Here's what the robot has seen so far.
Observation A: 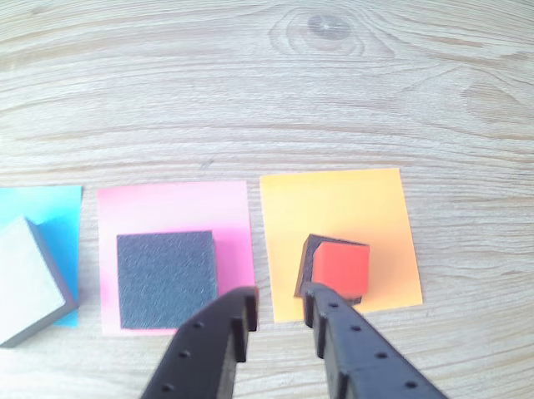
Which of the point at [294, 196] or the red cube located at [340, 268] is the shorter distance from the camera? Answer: red cube located at [340, 268]
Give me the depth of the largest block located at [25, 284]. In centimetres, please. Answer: 24.0
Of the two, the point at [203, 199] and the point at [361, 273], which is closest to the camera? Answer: point at [361, 273]
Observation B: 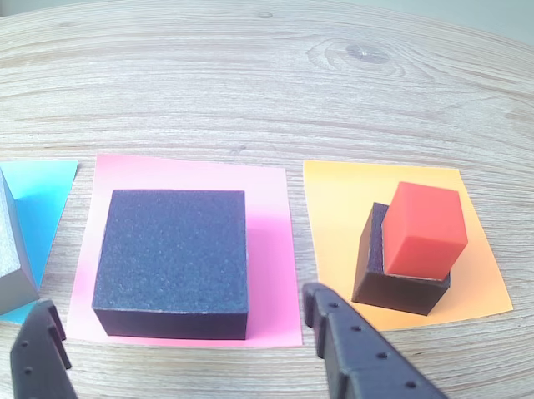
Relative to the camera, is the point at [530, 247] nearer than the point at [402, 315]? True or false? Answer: False
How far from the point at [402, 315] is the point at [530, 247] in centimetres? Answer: 14.9
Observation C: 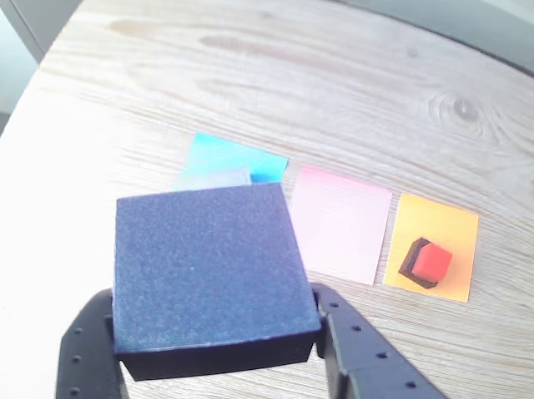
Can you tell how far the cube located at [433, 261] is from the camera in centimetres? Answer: 36.4
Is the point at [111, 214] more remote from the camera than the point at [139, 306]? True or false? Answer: True
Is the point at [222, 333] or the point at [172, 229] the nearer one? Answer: point at [222, 333]
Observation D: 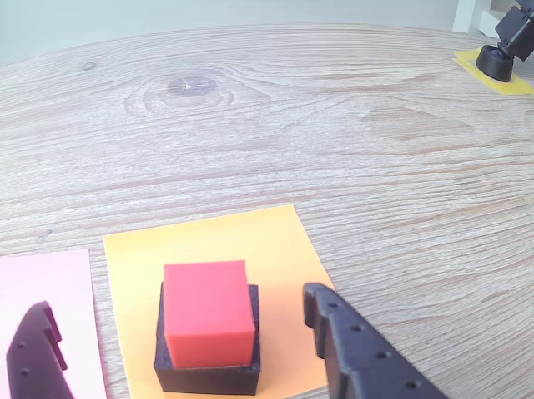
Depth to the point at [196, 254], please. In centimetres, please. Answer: 24.0
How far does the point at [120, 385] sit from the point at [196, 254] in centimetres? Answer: 9.9
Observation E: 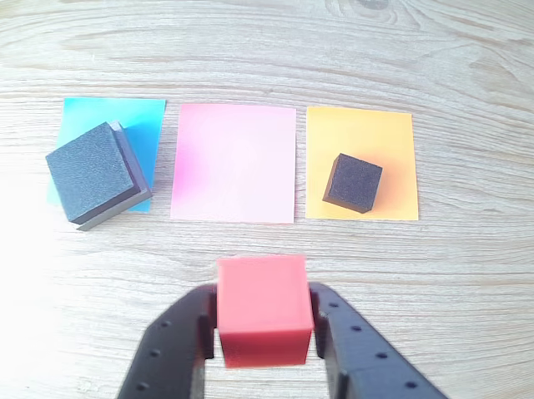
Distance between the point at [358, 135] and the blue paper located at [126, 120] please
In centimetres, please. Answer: 28.3
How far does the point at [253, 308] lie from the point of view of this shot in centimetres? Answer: 10.8
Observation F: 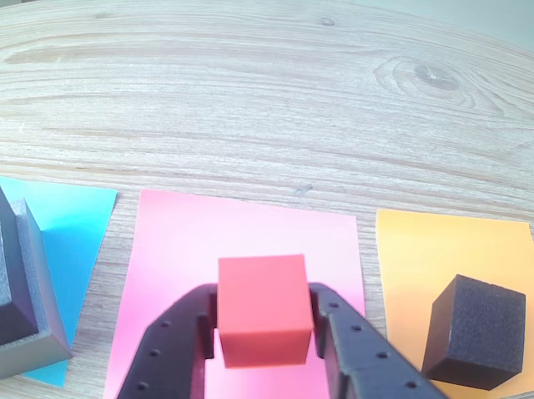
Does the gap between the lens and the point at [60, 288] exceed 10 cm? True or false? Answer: True
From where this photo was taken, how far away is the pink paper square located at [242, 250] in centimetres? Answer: 21.4
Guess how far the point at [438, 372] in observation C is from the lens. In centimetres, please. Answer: 36.5
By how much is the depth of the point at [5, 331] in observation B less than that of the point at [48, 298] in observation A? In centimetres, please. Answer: 3.7
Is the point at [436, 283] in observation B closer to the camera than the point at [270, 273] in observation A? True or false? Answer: True
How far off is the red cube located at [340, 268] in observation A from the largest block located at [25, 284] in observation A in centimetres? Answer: 26.4
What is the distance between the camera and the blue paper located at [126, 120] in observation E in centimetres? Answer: 34.9
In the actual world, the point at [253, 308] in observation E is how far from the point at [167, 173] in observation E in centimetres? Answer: 27.7
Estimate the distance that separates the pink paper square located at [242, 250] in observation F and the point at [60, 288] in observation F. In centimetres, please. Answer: 12.4
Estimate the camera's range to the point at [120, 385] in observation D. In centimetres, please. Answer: 18.5
